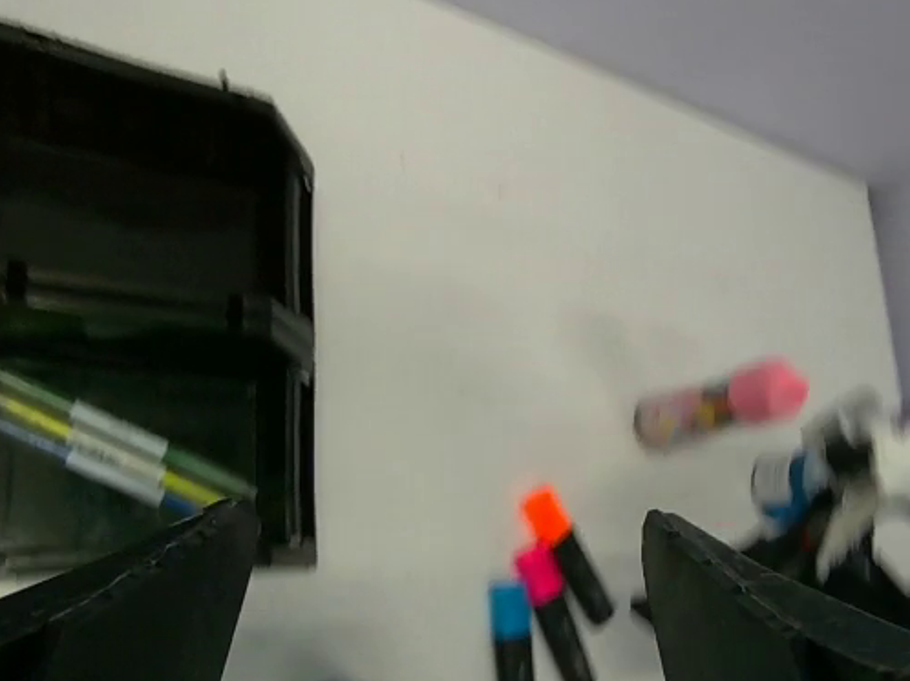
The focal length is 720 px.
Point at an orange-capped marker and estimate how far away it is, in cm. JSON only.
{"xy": [552, 526], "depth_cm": 49.1}
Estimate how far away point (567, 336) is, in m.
0.548
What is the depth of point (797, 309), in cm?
71.6
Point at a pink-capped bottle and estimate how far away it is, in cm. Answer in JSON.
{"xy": [768, 389], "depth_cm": 46.4}
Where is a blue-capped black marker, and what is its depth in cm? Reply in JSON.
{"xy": [507, 597], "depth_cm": 46.2}
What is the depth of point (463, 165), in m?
0.527
